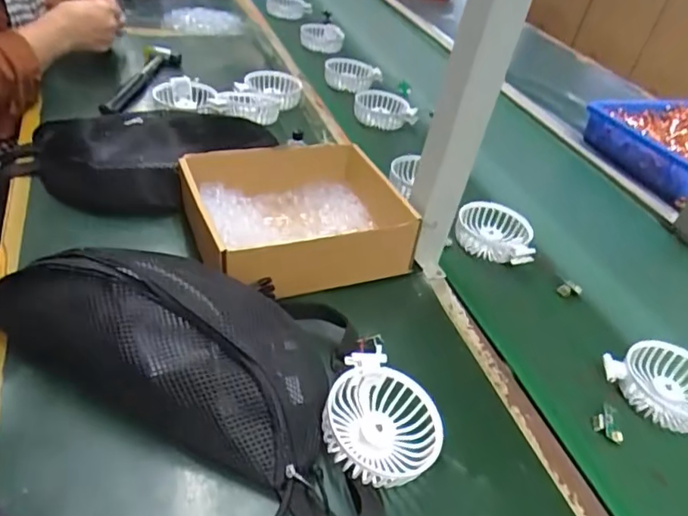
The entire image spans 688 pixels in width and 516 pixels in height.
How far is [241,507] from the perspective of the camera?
37.8 centimetres

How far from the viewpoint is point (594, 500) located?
425 millimetres

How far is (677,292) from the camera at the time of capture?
0.782 meters

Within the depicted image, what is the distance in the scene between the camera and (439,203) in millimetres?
565

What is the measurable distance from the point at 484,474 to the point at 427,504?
0.055 meters

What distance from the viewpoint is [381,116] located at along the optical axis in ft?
2.866

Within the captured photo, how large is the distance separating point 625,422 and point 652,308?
1.240 ft

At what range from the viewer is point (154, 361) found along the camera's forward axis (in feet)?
1.327

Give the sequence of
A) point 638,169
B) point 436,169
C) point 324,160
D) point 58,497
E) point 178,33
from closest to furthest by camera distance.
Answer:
1. point 58,497
2. point 436,169
3. point 324,160
4. point 638,169
5. point 178,33

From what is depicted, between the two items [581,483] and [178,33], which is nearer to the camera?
[581,483]

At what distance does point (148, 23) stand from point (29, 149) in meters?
0.493

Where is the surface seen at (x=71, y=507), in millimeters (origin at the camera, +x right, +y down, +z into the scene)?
(-183, 167, 370)

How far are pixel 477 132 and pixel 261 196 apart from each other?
25.7cm

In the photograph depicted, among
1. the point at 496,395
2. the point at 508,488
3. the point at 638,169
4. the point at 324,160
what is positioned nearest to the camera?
the point at 508,488

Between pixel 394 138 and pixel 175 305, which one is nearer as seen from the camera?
pixel 175 305

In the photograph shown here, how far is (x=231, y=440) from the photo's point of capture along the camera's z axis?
39.6 centimetres

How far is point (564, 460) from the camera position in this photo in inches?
17.69

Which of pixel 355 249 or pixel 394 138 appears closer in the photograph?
pixel 355 249

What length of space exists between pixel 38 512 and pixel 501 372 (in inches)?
15.06

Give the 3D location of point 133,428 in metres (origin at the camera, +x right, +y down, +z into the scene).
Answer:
(-0.157, 0.127, 0.414)

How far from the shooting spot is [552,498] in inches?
16.40

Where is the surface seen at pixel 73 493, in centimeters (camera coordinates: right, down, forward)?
(-18.4, 16.1, 37.7)

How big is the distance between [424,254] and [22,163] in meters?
0.482
